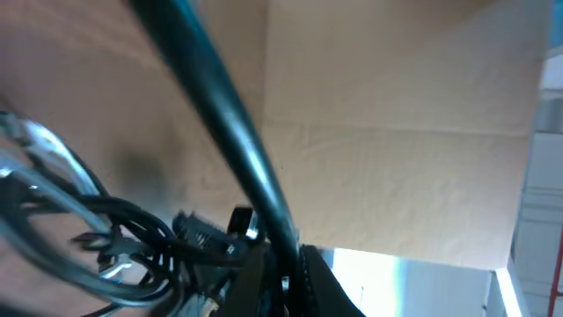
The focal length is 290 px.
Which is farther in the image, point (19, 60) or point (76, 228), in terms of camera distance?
point (76, 228)

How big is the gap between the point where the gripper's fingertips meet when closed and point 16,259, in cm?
28.3

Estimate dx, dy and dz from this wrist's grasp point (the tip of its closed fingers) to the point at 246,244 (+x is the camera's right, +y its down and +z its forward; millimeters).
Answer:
(-42, 66, 238)

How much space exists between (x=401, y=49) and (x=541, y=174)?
2297mm

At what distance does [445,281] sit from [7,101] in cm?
330.1

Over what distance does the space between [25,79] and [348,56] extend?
788 mm

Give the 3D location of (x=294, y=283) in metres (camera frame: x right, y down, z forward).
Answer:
(0.003, 0.036, 0.083)

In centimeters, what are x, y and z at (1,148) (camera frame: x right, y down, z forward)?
(-22.5, -0.9, 22.6)

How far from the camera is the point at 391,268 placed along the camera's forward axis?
9.308ft

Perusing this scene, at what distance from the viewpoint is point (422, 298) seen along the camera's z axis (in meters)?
2.792

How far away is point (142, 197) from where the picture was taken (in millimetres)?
400

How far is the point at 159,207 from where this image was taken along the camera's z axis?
44.0cm

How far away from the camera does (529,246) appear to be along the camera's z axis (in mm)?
2345

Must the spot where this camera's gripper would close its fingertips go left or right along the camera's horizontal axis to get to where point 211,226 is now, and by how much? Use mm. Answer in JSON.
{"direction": "left", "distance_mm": 80}

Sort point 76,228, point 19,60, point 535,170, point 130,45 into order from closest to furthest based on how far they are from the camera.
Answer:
1. point 19,60
2. point 76,228
3. point 130,45
4. point 535,170

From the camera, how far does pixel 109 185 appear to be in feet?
1.115

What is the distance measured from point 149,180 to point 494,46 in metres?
0.920

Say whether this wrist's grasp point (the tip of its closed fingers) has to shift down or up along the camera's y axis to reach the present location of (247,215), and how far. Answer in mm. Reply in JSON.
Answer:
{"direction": "down", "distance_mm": 42}

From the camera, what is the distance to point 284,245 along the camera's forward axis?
0.251 ft

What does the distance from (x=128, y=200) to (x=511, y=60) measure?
3.176 ft

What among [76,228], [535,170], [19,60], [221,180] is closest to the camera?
[19,60]

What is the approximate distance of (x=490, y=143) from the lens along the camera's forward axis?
79.9cm

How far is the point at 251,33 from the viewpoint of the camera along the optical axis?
765 mm

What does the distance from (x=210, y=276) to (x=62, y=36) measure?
273 mm

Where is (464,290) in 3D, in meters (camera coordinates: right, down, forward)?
(1.718, 1.247, 2.692)

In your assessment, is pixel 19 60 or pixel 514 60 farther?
pixel 514 60
